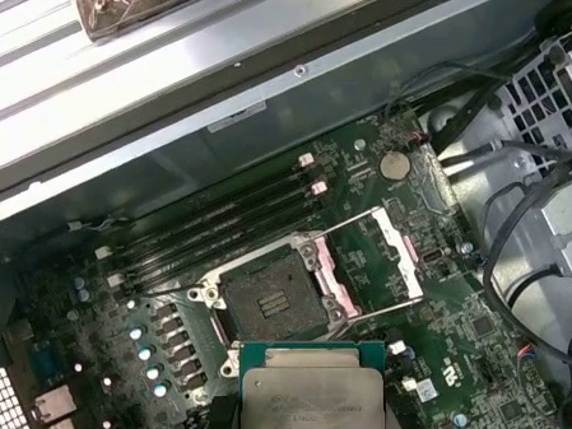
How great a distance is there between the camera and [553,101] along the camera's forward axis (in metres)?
0.304

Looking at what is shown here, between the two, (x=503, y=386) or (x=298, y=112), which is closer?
(x=298, y=112)

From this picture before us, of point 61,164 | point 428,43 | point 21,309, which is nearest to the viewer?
point 61,164

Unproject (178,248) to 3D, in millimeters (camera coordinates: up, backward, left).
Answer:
(-23, -343, 73)

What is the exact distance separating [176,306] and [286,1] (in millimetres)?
241

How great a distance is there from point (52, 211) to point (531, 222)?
31.0 cm

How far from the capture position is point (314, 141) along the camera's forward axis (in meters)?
0.350

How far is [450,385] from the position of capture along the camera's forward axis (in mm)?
334

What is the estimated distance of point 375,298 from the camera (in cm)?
34.0

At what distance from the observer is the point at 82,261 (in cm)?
34.5

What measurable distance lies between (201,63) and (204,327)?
0.197 metres

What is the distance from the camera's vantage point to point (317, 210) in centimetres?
34.4

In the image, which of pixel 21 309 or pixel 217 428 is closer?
pixel 217 428

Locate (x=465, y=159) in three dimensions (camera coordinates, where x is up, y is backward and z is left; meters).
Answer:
(0.039, -0.363, -0.128)

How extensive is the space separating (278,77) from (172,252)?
0.583ft

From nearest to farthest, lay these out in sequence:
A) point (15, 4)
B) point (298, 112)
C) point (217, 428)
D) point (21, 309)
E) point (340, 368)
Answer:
point (217, 428), point (340, 368), point (298, 112), point (21, 309), point (15, 4)

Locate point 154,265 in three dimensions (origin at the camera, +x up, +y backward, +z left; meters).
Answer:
(-0.035, -0.342, 0.089)

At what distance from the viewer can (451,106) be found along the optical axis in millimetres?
367

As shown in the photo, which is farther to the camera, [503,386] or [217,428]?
[503,386]

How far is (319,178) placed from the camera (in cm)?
33.5

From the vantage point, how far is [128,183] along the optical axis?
0.909 feet

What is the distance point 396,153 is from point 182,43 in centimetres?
18.2

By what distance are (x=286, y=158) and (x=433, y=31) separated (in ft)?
0.489
